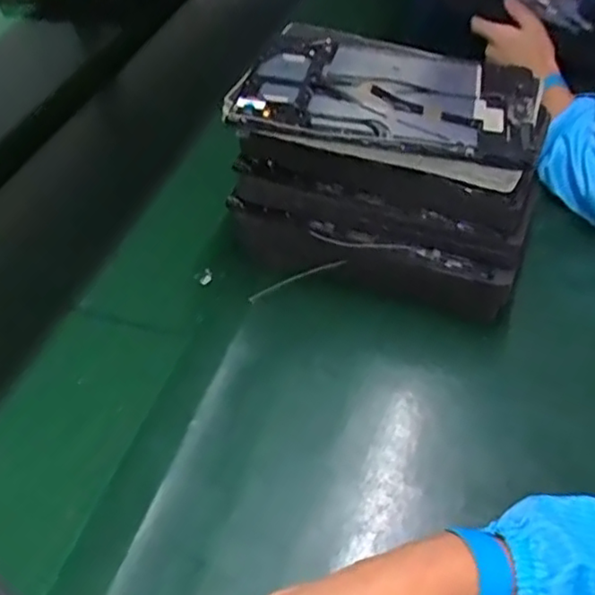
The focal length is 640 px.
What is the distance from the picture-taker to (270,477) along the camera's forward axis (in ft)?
1.546

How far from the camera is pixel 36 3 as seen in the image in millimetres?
1032

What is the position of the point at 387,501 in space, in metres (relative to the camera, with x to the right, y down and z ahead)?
(0.065, 0.146, 0.460)

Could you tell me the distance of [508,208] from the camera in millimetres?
492

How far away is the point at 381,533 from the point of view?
17.55 inches

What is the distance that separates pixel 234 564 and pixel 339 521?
78mm

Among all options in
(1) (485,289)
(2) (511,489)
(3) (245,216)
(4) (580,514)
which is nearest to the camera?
(4) (580,514)

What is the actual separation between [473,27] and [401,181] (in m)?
0.386

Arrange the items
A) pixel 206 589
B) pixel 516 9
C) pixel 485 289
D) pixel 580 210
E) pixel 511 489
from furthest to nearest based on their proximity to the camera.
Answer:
pixel 516 9 > pixel 580 210 > pixel 485 289 > pixel 511 489 > pixel 206 589

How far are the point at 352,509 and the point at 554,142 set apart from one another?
408 mm

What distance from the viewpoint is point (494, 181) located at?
0.483 m

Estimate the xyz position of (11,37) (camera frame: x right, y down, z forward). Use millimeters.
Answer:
(-478, -435, 1080)

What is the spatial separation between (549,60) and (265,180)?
373 millimetres

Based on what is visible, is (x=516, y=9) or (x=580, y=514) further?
(x=516, y=9)

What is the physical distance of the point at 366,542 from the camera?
441 mm

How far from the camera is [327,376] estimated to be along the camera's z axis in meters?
0.532

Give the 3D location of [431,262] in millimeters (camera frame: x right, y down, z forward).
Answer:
(110, -29, 529)

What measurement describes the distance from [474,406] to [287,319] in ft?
0.574

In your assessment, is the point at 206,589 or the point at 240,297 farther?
the point at 240,297

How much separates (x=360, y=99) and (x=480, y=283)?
17.8 centimetres

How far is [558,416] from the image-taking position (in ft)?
1.671

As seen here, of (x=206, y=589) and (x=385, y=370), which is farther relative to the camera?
(x=385, y=370)

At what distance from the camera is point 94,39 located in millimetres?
1075
